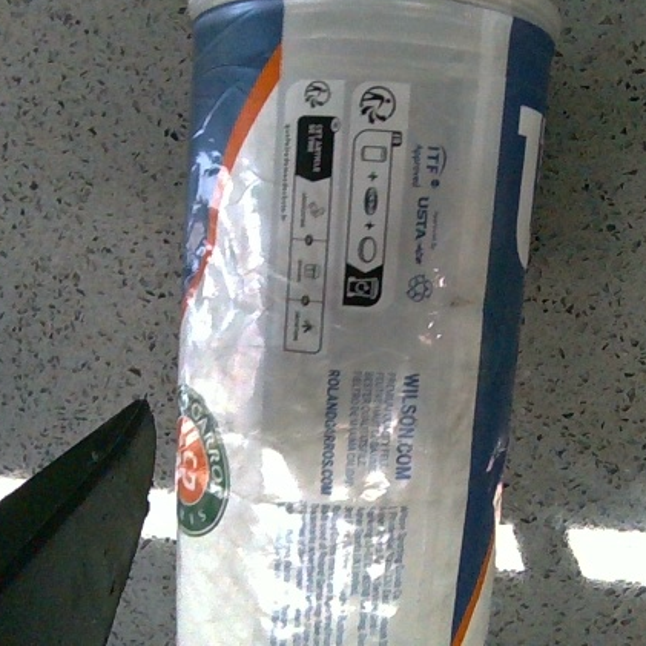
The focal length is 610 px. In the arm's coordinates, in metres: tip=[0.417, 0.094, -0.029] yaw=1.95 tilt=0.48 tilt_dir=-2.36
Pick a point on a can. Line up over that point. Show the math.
Can: pixel (372, 86)
Where the gripper would land: (395, 422)
Offset right in the picture ≈ -0.005 m
Offset up in the picture ≈ 0.053 m
Picture right, in the arm's axes = (cos(yaw), sin(yaw)) = (cos(1.95), sin(1.95)) = (-0.370, 0.929)
Picture up, in the arm's axes = (-sin(yaw), cos(yaw)) = (-0.929, -0.370)
Move = offset right · picture right + offset up · picture up = -0.005 · (-0.370, 0.929) + 0.053 · (-0.929, -0.370) = (-0.047, -0.024) m
New position = tip + move = (0.417, 0.094) + (-0.047, -0.024) = (0.370, 0.070) m
Length of the move = √((-0.047)² + (-0.024)²) = 0.053 m
Lined up before the move (within 0.02 m)? 0.053 ≥ 0.02, so no
